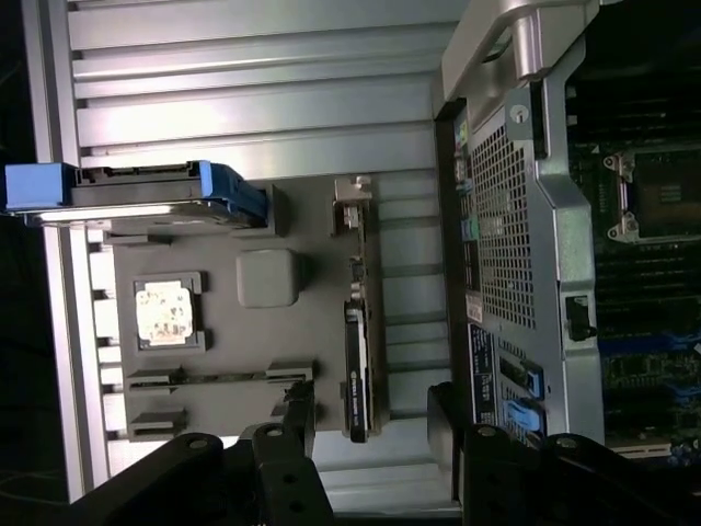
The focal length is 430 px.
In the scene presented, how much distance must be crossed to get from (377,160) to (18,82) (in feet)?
4.314

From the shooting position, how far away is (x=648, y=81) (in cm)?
33.1

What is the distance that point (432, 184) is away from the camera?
35.4 centimetres

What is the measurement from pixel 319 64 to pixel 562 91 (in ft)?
0.700

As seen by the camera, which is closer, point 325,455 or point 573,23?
point 573,23

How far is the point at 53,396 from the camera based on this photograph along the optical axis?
1188 millimetres

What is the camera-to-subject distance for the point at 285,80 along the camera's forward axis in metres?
0.353

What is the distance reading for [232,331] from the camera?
35.1 cm

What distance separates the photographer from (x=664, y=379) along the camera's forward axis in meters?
0.338

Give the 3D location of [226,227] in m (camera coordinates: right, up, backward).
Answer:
(-0.084, 0.028, -0.293)

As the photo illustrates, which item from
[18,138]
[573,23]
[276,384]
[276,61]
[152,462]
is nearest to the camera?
[152,462]

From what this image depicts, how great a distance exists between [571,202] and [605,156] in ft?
0.611

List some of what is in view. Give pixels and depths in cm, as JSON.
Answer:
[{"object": "gpu", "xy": [358, 363], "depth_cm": 27.7}]

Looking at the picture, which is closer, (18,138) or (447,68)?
(447,68)

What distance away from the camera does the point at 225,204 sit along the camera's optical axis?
22.0 cm

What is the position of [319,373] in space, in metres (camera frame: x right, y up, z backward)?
(-0.025, -0.086, -0.353)

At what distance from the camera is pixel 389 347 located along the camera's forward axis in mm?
359

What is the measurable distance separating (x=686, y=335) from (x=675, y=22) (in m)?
0.227
